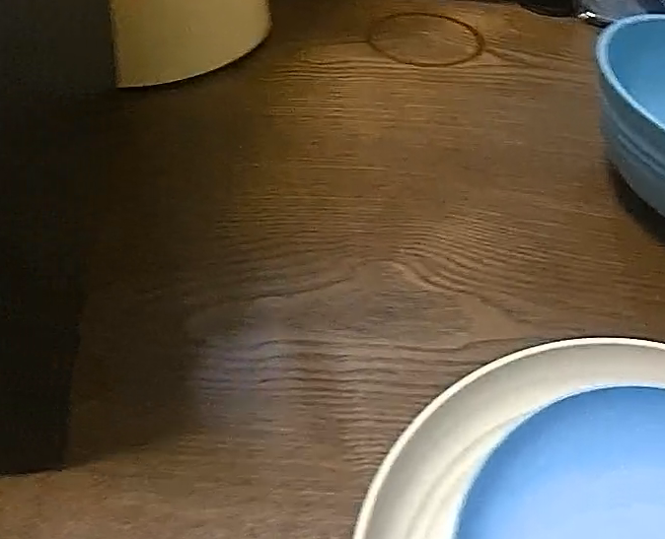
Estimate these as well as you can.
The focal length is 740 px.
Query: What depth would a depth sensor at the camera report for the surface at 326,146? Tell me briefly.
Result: Somewhere near 0.401 meters.
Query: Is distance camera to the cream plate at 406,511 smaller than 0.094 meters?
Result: no
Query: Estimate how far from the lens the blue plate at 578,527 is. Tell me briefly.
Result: Estimated at 0.230 meters.
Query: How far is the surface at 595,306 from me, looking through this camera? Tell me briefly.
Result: It's about 0.321 meters away.
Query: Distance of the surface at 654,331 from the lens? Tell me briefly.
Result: 0.310 meters.
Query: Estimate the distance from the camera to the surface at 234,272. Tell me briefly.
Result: It's 0.335 meters away.
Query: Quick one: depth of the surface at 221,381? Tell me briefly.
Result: About 0.294 meters.
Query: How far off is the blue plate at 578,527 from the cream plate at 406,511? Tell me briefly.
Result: It's about 0.060 meters.
